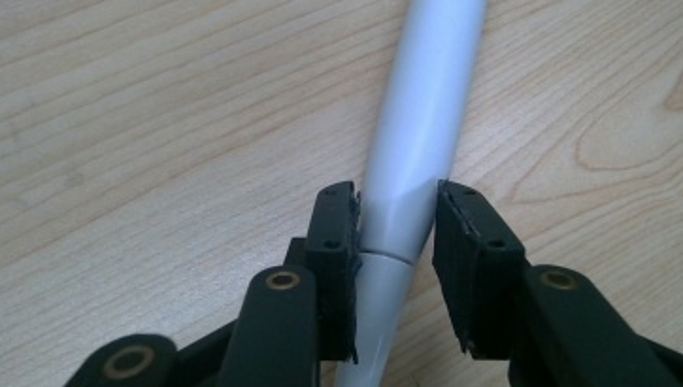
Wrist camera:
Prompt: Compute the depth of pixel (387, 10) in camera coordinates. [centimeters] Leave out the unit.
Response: 15.0

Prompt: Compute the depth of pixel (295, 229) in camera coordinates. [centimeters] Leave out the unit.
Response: 12.3

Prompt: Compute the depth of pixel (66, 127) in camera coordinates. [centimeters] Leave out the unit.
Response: 13.1

